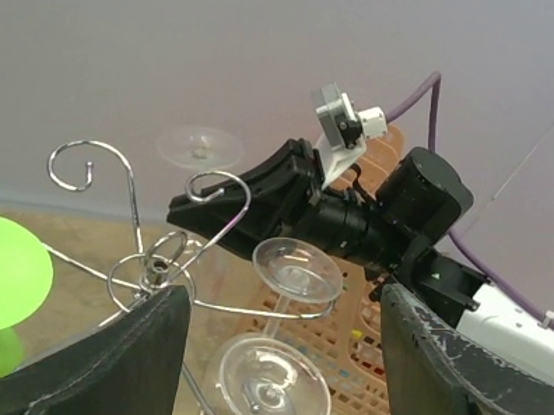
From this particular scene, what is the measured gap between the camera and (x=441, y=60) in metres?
0.840

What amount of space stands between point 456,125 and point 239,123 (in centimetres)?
39.1

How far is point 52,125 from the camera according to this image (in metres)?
0.757

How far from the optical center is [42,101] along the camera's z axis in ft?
2.392

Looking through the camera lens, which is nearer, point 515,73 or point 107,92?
point 107,92

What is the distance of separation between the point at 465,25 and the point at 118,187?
585 millimetres

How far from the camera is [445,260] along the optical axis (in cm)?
47.4

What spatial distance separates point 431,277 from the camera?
0.457 metres

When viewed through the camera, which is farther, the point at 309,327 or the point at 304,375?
the point at 309,327

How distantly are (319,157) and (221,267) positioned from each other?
45.2 centimetres

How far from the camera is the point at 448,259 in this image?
47.5 cm

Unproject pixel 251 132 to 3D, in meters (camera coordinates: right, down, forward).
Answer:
(-0.039, -0.116, 0.843)

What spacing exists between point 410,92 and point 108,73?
45.9 centimetres

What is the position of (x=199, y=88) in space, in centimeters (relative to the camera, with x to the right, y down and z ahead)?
(-10.8, -16.7, 77.2)

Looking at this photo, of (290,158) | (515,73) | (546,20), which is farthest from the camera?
(515,73)

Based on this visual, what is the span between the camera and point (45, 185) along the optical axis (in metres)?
0.817

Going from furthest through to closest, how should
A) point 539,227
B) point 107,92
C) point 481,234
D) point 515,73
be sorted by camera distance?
point 481,234 → point 539,227 → point 515,73 → point 107,92

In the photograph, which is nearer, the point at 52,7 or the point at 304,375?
the point at 304,375

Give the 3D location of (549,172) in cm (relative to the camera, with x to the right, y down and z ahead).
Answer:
(51.4, -6.6, 99.1)

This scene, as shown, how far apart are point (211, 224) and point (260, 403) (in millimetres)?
195

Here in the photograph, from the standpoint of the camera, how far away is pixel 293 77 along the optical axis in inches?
31.32

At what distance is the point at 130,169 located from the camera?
80.1 centimetres

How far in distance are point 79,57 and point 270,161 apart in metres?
0.372
